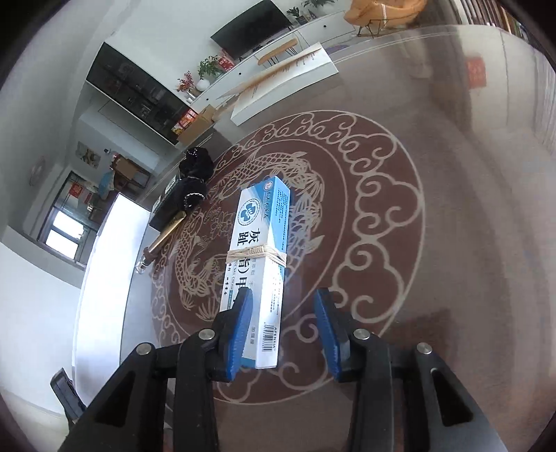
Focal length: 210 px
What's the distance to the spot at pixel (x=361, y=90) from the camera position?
19.8 cm
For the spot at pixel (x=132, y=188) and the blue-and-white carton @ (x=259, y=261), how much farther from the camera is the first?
356.8 cm
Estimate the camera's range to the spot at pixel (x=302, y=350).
12.2 cm
